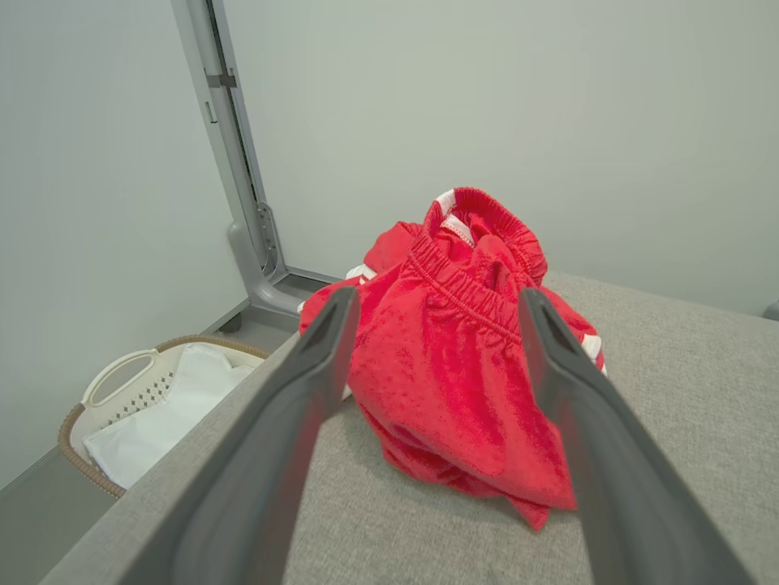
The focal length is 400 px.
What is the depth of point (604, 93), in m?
0.528
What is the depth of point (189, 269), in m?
0.690
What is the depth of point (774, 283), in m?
0.562
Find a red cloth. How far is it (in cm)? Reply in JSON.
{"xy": [438, 383], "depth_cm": 18.9}
